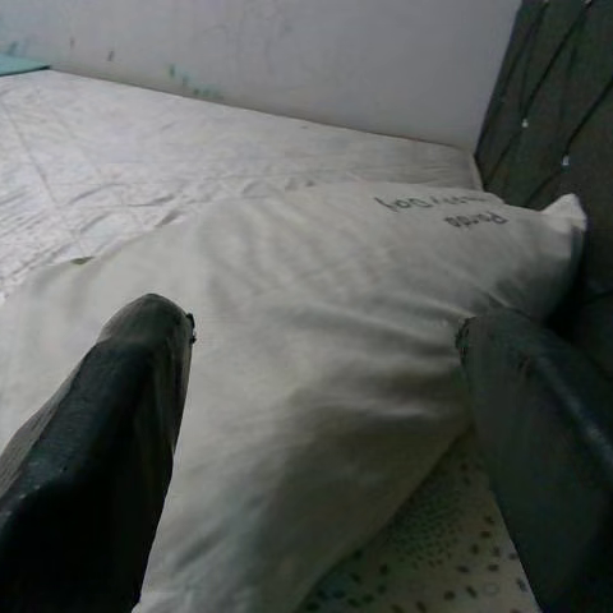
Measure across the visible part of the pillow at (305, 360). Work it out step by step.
Physical size ≈ 27.3 cm
Edge pixels: (157, 231), (429, 468)
Size in pixels = √((429 − 157)² + (468 − 231)²) = 361 px
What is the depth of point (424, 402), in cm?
33.4
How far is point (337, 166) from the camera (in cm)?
112.5
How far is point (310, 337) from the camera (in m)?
0.31
